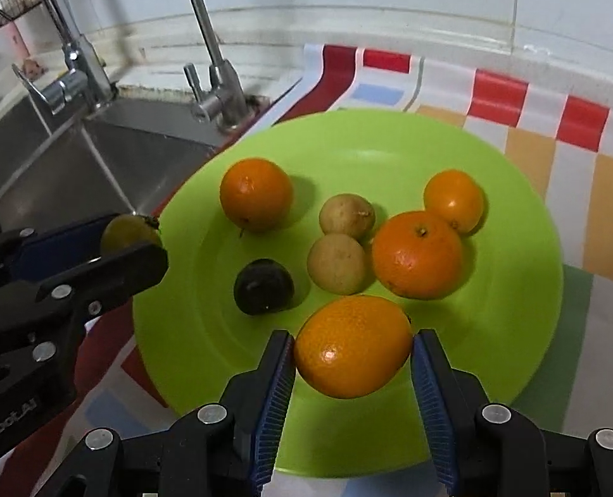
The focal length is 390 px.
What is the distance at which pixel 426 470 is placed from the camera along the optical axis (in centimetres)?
13.3

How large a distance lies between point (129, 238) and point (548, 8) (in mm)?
297

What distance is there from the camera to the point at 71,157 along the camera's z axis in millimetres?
466

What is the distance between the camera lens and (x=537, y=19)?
0.21 meters

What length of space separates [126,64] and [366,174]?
18.57 inches

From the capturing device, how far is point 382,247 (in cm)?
16.6

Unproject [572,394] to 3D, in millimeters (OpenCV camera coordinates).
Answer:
(114, 66, 133)

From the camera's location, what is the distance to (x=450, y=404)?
8.0cm

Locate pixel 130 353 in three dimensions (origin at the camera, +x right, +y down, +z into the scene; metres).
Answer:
(-0.099, 0.058, 0.196)

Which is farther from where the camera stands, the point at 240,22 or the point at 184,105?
the point at 184,105

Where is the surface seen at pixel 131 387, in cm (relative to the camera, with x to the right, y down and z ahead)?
(-9.4, 7.3, 18.3)

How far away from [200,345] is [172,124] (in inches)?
10.84

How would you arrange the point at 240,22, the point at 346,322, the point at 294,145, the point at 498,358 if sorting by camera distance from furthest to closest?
1. the point at 240,22
2. the point at 294,145
3. the point at 498,358
4. the point at 346,322

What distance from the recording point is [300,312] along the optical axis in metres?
0.19

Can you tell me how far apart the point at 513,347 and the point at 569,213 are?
10.6 cm

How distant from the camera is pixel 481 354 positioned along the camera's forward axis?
144 mm

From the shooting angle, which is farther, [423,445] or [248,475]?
[423,445]

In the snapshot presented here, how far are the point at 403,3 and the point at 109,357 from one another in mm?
326

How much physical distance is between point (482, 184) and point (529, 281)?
0.07 metres

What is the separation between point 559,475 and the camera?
5.8 cm

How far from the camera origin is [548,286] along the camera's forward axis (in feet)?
0.49

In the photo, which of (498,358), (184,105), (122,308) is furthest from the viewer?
(184,105)

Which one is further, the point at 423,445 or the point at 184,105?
the point at 184,105
